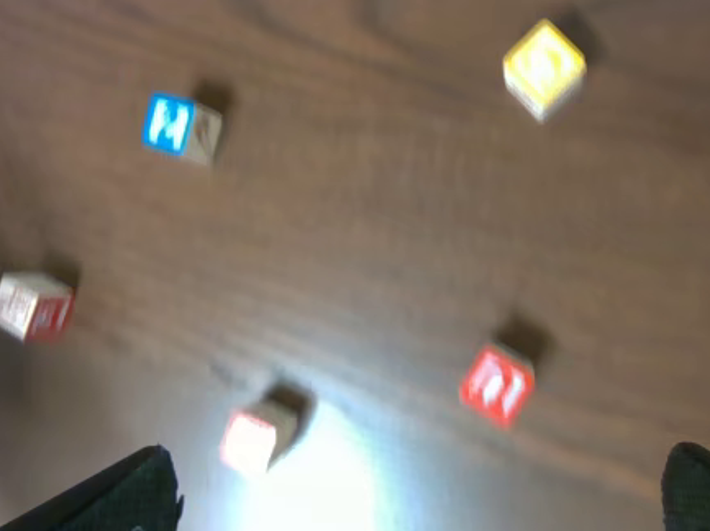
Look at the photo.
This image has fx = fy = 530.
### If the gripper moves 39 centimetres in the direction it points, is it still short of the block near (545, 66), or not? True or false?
false

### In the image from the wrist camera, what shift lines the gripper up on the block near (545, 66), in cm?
right: 6.5 centimetres, up: 6.3 centimetres

